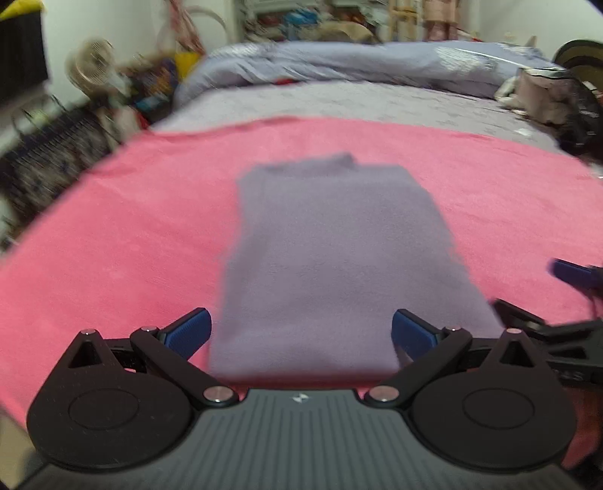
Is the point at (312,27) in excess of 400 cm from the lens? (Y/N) N.
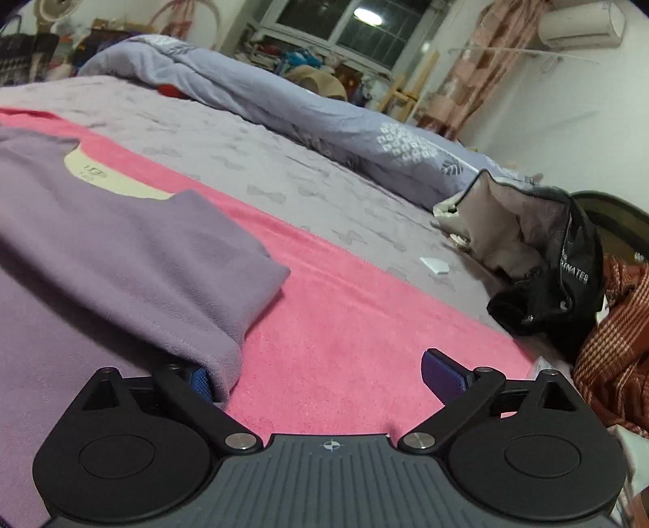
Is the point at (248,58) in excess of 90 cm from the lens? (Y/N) Y.
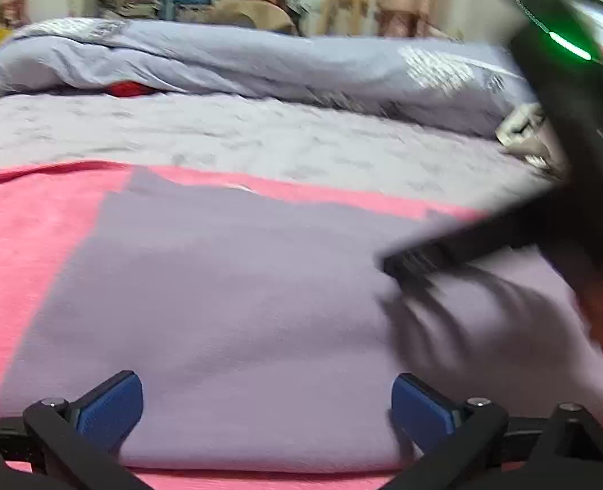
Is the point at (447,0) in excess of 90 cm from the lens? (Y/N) Y.
